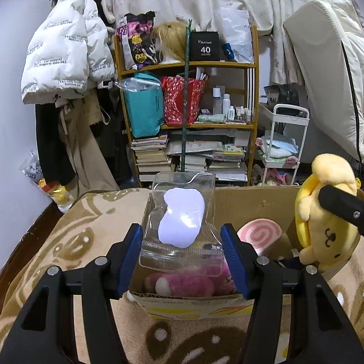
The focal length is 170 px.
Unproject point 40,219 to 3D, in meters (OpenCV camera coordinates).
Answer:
(-0.929, 0.247, 0.835)

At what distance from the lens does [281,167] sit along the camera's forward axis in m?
0.74

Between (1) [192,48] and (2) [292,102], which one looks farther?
(1) [192,48]

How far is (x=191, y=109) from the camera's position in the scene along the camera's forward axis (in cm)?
79.4

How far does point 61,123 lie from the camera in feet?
2.20

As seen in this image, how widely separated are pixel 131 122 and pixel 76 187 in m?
0.49

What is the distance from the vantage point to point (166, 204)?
0.387ft

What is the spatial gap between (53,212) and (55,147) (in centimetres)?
52.5

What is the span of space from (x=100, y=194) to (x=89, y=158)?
0.52m

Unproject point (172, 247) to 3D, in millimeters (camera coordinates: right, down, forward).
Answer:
(-6, 43, 108)

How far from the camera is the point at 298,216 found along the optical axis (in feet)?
0.39

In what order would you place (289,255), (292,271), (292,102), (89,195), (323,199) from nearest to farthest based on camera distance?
(292,271) → (323,199) → (289,255) → (89,195) → (292,102)

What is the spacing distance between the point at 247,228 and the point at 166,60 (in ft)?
2.83

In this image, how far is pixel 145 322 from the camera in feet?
0.56

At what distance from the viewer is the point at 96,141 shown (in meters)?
0.87

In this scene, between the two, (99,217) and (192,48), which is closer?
(99,217)

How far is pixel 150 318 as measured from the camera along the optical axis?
0.570 ft
